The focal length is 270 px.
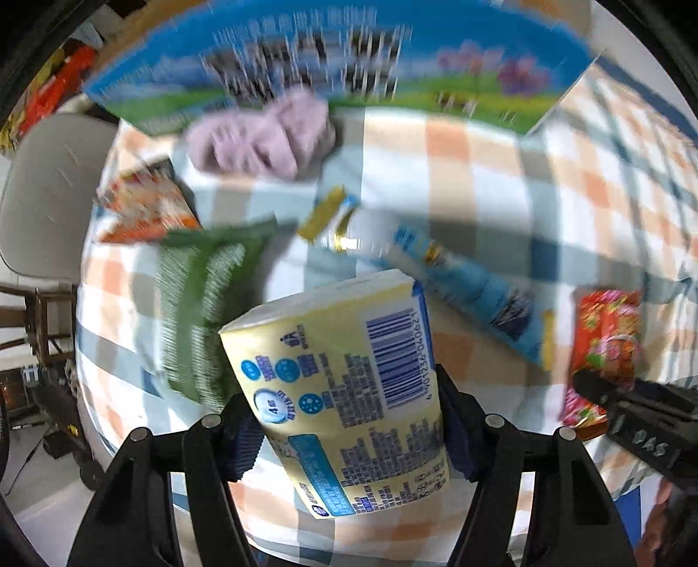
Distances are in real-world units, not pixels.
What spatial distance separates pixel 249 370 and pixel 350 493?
0.201ft

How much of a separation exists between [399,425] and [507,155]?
154 mm

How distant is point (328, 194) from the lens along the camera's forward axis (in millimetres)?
131

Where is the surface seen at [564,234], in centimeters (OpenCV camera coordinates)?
(12.8, -3.7, 12.1)

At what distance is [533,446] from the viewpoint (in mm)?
62

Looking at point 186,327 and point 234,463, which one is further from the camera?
point 186,327

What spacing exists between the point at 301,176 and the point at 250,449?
130mm

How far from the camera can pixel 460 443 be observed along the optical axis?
0.235 ft

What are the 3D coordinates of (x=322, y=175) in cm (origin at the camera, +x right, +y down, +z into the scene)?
(-1.6, -6.4, 13.2)

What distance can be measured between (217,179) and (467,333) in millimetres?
166

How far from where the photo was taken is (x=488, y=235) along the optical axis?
0.125m

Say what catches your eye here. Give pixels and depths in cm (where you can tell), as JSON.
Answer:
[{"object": "green packet", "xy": [200, 305], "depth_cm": 11.4}, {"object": "small orange snack packet", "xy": [144, 205]}, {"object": "yellow tissue pack", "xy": [344, 392], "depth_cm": 7.6}, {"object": "counter", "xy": [480, 174], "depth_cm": 12.5}, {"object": "big blue-and-green milk carton box", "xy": [327, 56]}]

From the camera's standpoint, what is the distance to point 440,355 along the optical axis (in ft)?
0.415

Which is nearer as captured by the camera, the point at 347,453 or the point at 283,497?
the point at 347,453

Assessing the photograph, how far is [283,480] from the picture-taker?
0.129 meters

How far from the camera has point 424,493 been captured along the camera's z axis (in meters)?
0.084

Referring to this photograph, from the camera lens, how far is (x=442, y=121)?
12.6cm
